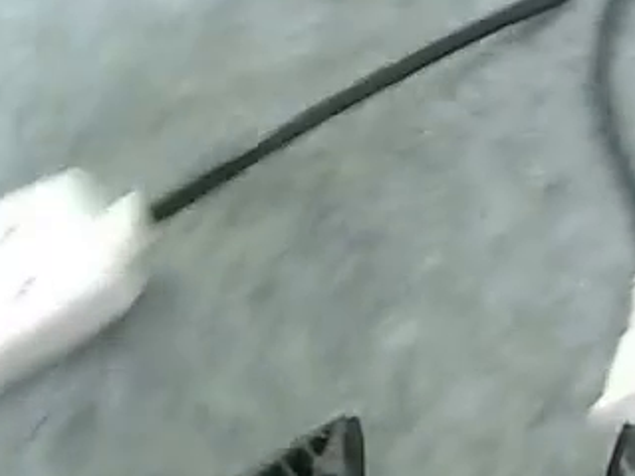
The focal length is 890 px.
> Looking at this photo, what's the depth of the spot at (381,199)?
0.23 meters
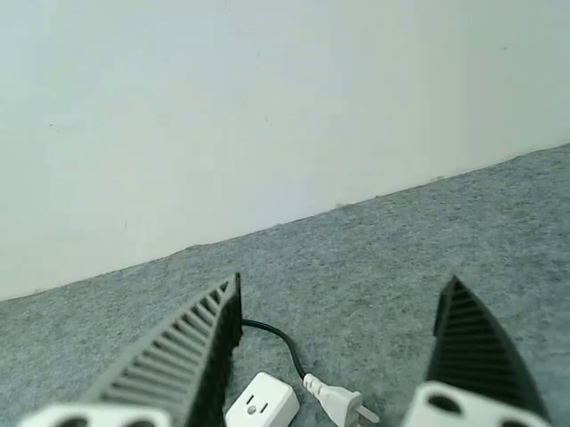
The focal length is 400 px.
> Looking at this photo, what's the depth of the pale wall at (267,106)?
0.42 meters
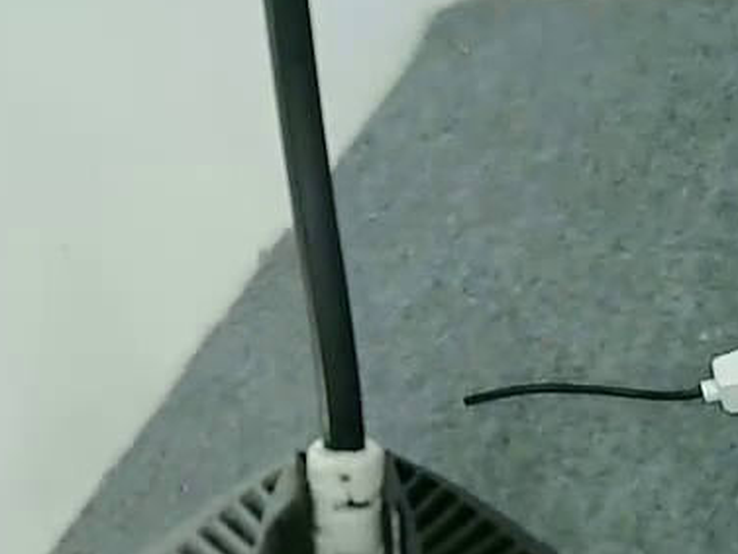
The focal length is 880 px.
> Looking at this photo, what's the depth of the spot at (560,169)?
0.59 meters
